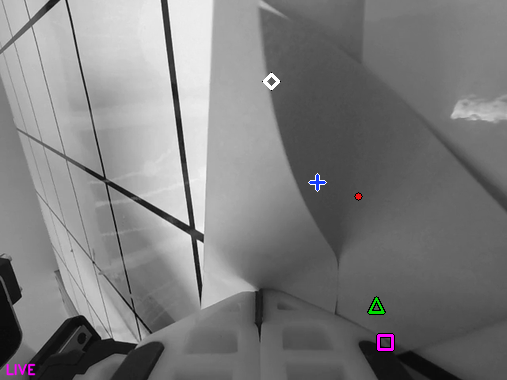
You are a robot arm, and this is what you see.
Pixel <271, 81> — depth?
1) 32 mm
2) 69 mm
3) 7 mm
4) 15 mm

2

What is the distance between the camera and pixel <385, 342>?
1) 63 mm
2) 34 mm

1

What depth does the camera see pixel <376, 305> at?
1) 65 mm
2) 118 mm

1

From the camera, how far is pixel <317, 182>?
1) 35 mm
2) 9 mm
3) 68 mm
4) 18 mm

3

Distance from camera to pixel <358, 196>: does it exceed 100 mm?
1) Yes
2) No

2

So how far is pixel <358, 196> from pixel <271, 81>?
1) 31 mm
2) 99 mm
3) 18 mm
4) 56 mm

1

